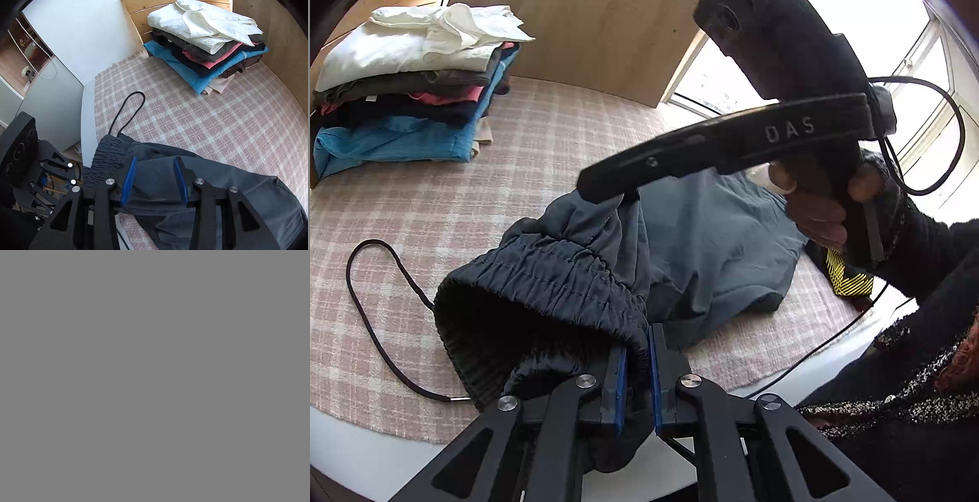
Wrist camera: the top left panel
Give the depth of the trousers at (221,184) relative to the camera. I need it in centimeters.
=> 14.5
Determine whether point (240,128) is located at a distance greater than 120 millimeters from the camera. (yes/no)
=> Yes
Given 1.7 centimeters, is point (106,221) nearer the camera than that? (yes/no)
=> No
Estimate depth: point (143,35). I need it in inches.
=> 12.1
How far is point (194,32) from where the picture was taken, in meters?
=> 0.145
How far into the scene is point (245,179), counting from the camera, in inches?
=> 5.5
